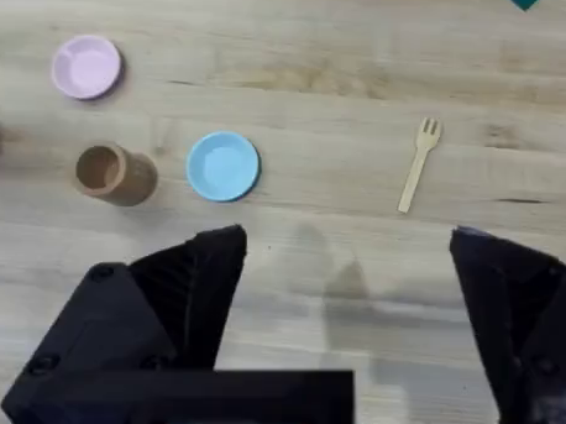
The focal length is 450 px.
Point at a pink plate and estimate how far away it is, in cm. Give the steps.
Position in the image: (87, 61)
Edge pixels: (52, 67), (120, 67)
Apparent size = 120 - 52 = 68 px
Physical size ~ 8.0 cm
Depth = focal length * physical size / apparent size = 450 * 8.0 / 68 = 52.9 cm
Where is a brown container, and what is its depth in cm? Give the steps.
Position in the image: (114, 172)
Edge pixels: (106, 200), (123, 150)
Apparent size = sqrt((123 - 106)**2 + (200 - 150)**2) = 53 px
Physical size ~ 5.3 cm
Depth = focal length * physical size / apparent size = 450 * 5.3 / 53 = 45.0 cm
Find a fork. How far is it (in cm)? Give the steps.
Position in the image: (430, 131)
Edge pixels: (403, 211), (434, 118)
Apparent size = sqrt((434 - 403)**2 + (211 - 118)**2) = 98 px
Physical size ~ 11.2 cm
Depth = focal length * physical size / apparent size = 450 * 11.2 / 98 = 51.4 cm
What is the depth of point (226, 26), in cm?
53.5
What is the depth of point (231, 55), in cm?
52.8
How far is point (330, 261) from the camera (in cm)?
48.2
